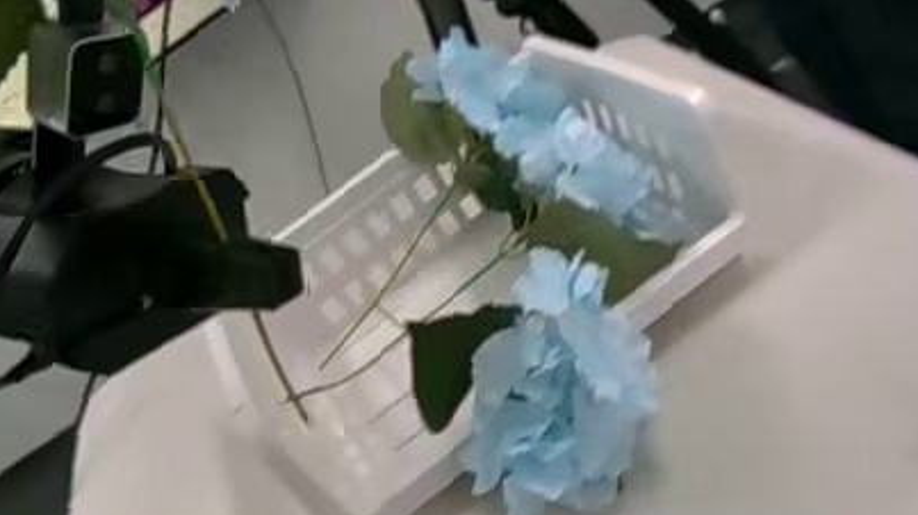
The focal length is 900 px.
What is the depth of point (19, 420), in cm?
233.4
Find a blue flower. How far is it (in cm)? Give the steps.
Pixel: (568, 397)
Edge pixels: (505, 511), (603, 302)
Size in the image = sqrt((603 - 505)**2 + (511 - 302)**2) = 231 px
True size ~ 13.0 cm
Distance from the camera = focal length * true size / size in the image = 900 * 13.0 / 231 = 50.6 cm
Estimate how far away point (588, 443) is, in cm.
49.6
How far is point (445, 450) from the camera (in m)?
0.57
